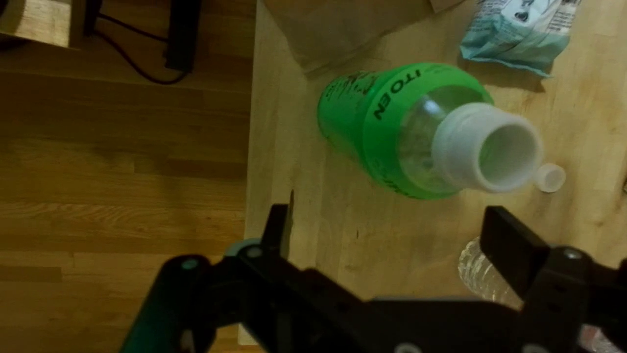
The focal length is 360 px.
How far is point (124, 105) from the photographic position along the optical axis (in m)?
1.125

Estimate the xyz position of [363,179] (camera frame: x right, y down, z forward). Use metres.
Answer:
(0.043, 0.001, 0.325)

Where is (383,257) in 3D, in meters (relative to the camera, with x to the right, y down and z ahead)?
(0.065, 0.077, 0.348)

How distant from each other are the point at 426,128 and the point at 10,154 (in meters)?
1.405

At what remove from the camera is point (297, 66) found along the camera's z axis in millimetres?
294

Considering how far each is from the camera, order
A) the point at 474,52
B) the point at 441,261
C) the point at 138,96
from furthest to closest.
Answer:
the point at 138,96
the point at 441,261
the point at 474,52

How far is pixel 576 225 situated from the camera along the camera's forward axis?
1.212 ft

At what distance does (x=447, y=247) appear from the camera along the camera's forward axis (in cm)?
35.5

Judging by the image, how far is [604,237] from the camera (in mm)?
377

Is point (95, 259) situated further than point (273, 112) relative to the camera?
Yes

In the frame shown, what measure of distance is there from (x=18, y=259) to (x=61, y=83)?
62.2 centimetres

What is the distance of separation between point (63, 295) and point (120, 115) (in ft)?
2.243

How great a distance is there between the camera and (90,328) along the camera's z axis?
131.0 centimetres

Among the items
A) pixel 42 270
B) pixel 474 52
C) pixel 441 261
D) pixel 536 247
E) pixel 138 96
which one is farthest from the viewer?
pixel 42 270

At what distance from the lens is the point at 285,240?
14.4 centimetres

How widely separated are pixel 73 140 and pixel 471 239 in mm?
1220

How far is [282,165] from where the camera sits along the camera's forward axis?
312 mm

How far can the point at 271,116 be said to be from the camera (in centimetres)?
30.1

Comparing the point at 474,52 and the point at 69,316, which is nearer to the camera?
the point at 474,52

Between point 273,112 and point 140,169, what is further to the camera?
point 140,169

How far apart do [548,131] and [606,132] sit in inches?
2.44

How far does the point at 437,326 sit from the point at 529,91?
12.32 inches

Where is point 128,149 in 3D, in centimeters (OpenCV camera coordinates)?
(-60.8, -9.2, 116.0)
